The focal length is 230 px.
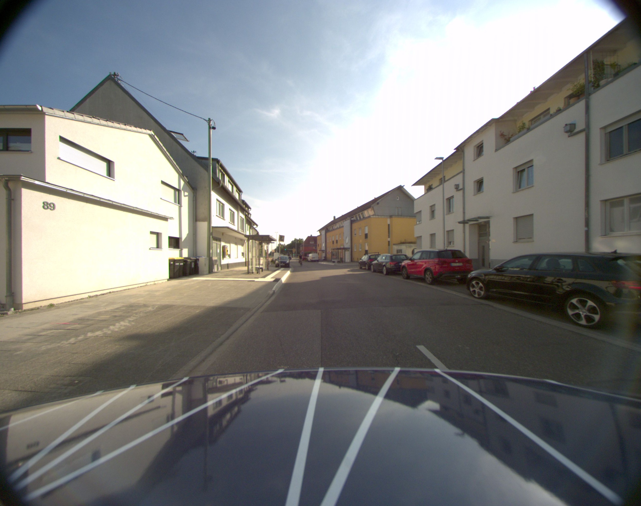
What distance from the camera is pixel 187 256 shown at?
548 inches

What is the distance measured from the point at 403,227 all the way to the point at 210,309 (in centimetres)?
3521

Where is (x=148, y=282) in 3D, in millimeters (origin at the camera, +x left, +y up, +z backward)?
(7377, -1163, -9603)

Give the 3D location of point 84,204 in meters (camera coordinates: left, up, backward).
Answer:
(7.23, 1.57, -6.88)

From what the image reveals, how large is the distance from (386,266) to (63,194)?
47.3ft

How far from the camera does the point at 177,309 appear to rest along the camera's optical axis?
6.46 metres

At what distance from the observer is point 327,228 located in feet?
216

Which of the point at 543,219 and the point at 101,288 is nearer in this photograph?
the point at 101,288

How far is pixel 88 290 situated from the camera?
6.98 m

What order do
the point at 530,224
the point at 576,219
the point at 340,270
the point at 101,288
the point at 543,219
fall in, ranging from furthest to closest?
the point at 340,270
the point at 530,224
the point at 543,219
the point at 576,219
the point at 101,288

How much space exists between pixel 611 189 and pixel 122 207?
61.0 ft

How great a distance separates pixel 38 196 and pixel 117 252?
276cm

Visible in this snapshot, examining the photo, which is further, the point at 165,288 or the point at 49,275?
the point at 165,288

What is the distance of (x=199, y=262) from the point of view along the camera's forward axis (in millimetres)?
13399

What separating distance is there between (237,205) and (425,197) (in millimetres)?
19373

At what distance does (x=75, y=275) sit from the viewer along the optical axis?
6572 millimetres

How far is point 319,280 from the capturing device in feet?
43.2

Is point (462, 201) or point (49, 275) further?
point (462, 201)

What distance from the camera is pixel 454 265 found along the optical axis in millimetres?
9281

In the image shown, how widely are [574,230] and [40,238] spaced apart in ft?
59.1

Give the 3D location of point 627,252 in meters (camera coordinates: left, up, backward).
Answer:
(-10.49, 0.12, -7.72)

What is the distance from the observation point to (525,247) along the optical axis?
11.7 metres

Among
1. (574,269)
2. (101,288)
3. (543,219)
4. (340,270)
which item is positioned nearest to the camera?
(574,269)
